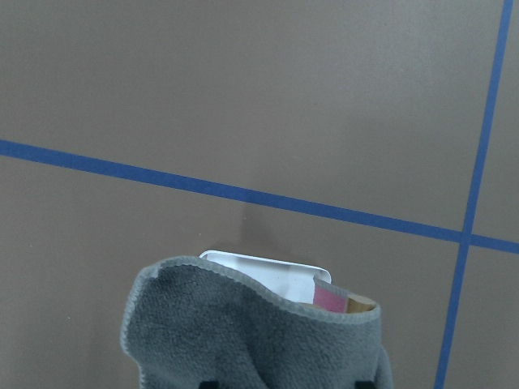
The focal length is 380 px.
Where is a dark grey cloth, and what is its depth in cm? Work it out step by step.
Location: (203, 322)
Edge pixels: (123, 322), (379, 322)
Size in the image = 379 - 123 = 256 px
True size ≈ 12.2 cm
Distance = focal length * true size / size in the image = 380 * 12.2 / 256 = 18.1 cm
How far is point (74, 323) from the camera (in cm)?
25.4
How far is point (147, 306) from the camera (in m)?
0.180
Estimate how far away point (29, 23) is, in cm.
24.1
